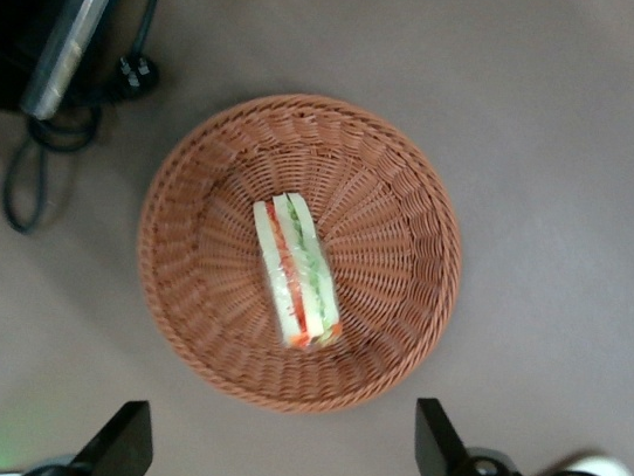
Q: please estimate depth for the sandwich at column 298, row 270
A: about 36.9cm
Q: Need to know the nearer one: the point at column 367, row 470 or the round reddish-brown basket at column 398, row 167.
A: the round reddish-brown basket at column 398, row 167
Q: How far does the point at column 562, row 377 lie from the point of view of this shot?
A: about 44.6cm
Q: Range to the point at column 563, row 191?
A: about 41.9cm
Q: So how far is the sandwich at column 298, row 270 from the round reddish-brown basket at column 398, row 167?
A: about 12.7cm
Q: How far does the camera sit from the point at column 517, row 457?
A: about 46.5cm
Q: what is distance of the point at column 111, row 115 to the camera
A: about 46.4cm
